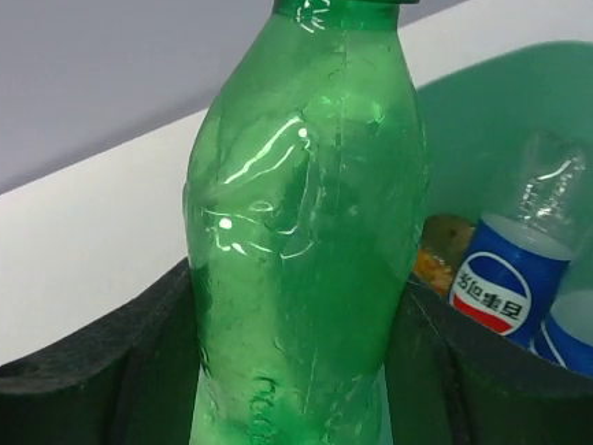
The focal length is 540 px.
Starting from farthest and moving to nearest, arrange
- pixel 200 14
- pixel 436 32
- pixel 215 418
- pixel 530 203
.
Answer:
pixel 436 32, pixel 200 14, pixel 530 203, pixel 215 418

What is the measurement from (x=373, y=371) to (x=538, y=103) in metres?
0.23

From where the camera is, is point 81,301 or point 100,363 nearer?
point 100,363

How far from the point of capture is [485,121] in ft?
1.03

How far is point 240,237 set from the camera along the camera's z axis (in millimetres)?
105

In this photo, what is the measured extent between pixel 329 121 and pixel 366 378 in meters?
0.06

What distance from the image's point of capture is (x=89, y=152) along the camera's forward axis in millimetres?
705

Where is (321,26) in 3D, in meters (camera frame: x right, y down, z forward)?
(0.005, -0.036, 0.097)

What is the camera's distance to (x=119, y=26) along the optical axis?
0.53 m

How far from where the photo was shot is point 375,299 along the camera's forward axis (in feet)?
0.37

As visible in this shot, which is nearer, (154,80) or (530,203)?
(530,203)

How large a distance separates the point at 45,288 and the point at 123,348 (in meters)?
0.64

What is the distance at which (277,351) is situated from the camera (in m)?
0.11

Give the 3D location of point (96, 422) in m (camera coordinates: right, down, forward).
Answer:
(-0.025, 0.025, 0.068)

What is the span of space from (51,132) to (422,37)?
1.478 ft

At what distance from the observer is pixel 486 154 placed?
1.131 feet

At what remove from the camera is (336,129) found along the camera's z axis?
0.10 metres

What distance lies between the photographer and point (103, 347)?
86 millimetres

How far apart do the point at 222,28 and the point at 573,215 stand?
1.318ft

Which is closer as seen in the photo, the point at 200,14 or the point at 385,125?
the point at 385,125

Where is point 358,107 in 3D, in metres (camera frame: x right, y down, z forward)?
(0.011, -0.021, 0.097)

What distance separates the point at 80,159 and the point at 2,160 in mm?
92

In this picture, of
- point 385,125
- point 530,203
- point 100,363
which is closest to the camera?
point 100,363
